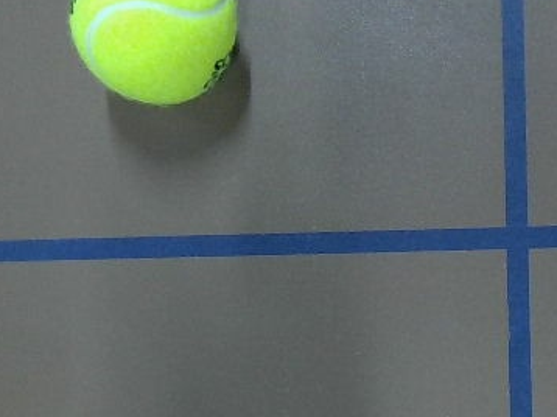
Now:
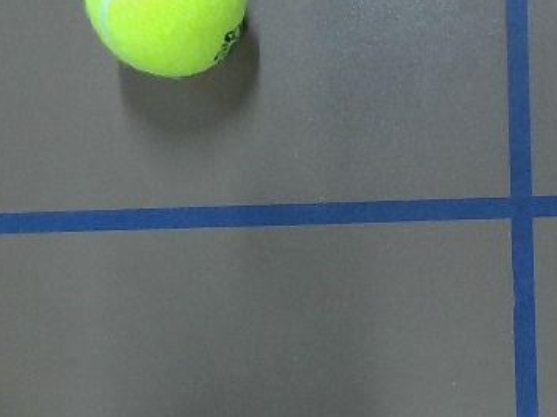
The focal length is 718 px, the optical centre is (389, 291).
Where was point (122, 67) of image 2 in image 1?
[109, 94]
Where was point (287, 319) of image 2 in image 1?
[278, 351]
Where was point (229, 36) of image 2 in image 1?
[219, 64]
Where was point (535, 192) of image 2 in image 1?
[532, 222]
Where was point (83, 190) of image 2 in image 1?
[70, 218]
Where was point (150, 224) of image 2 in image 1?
[139, 253]
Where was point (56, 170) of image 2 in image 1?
[43, 197]
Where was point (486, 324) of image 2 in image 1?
[480, 356]
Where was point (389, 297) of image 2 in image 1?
[383, 329]
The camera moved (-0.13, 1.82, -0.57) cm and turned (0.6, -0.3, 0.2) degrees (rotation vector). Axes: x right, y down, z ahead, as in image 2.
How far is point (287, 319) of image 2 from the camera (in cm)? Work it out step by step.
Match in image 1: (278, 351)
Lens distortion: small
Without the rotation = (278, 351) rotated by (-0.6, 0.3, -0.2) degrees = (282, 359)
Shift in y = 359 - 319 = 40 px
Pixels from centre = 359 - 291 = 68 px
Depth = (focal length * move down - pixels from centre * move ahead) / shift = (718 * 1.82 - 68 * (-0.57)) / 40 = (1306.76 - (-38.76)) / 40 = 1345.52 / 40 = 33.6 cm
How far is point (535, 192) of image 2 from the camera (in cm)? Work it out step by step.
Match in image 1: (532, 222)
Lens distortion: small
Without the rotation = (532, 222) rotated by (-0.6, 0.3, -0.2) degrees = (536, 229)
Shift in y = 229 - 192 = 37 px
Pixels from centre = 229 - 291 = -62 px
Depth = (focal length * move down - pixels from centre * move ahead) / shift = (718 * 1.82 - (-62) * (-0.57)) / 37 = (1306.76 - 35.34) / 37 = 1271.42 / 37 = 34.4 cm
